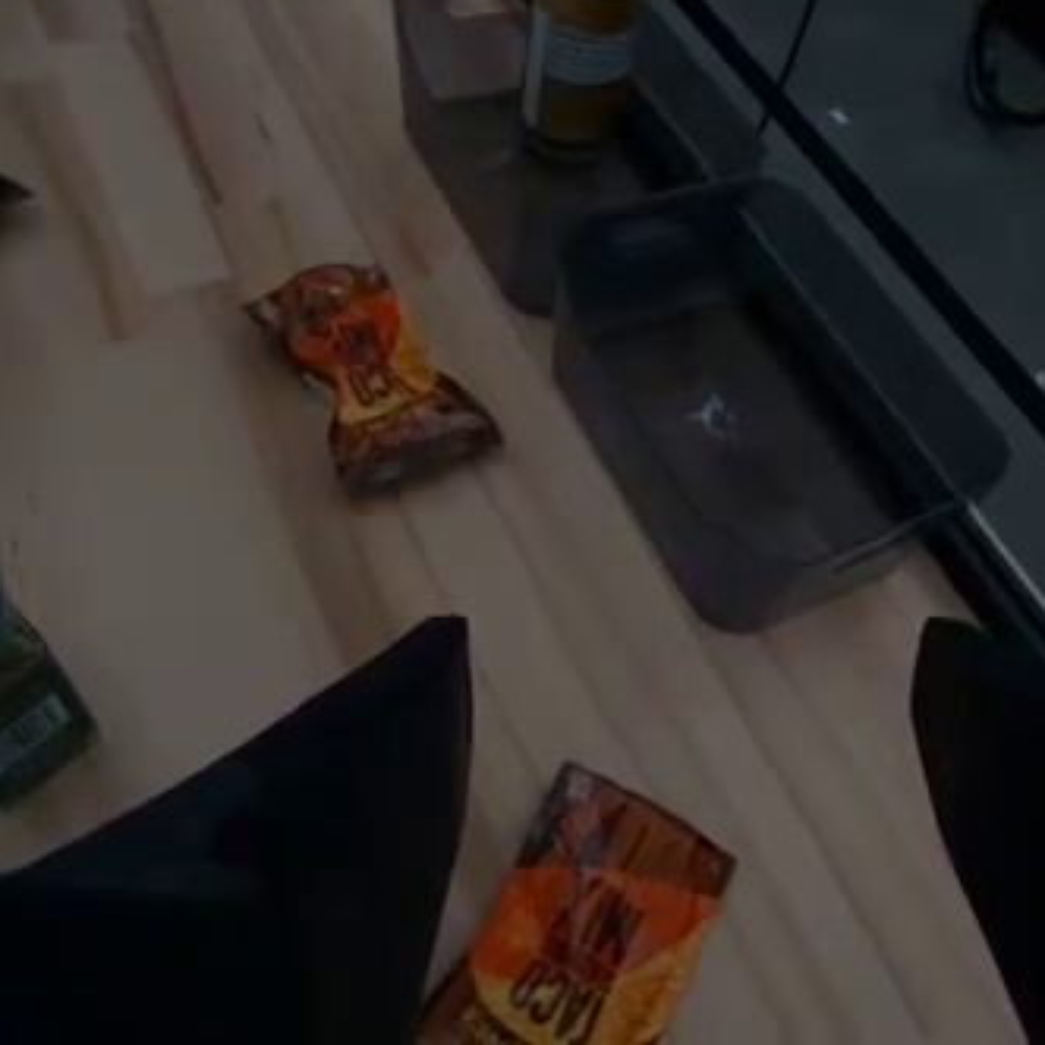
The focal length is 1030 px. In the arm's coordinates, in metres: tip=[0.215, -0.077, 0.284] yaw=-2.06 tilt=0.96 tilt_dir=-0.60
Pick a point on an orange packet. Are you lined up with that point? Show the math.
Orange packet: at (577, 926)
Where the gripper would land if lowered straight down: (509, 1008)
Error right in the image ≈ 0.023 m
Error up in the image ≈ 0.028 m
Image right, in the arm's axes = (cos(yaw), sin(yaw)) = (cos(-2.06), sin(-2.06)) = (-0.470, -0.883)
Image up, in the arm's axes = (-sin(yaw), cos(yaw)) = (0.883, -0.470)
Move = error right × image right + error up × image up = 0.023 × (-0.470, -0.883) + 0.028 × (0.883, -0.470) = (0.014, -0.033) m
New position = tip + move = (0.215, -0.077) + (0.014, -0.033) = (0.229, -0.110) m
Distance to move = √(0.014² + (-0.033)²) = 0.036 m
Lined up (within 0.02 m)? 0.036 ≥ 0.02, so no
